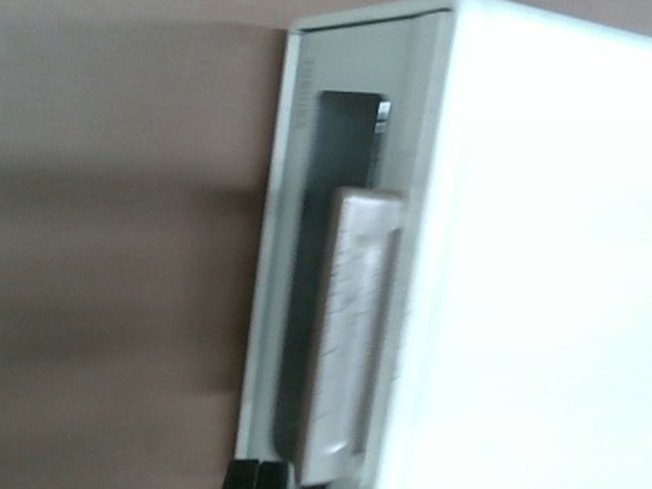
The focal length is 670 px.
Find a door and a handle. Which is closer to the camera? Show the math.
Door: at (281, 274), depth ≈ 42.5 cm
Handle: at (349, 326), depth ≈ 28.9 cm
Depths: 28.9 < 42.5
Answer: handle
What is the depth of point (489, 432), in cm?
31.3
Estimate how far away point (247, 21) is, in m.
0.426
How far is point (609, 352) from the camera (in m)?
0.332
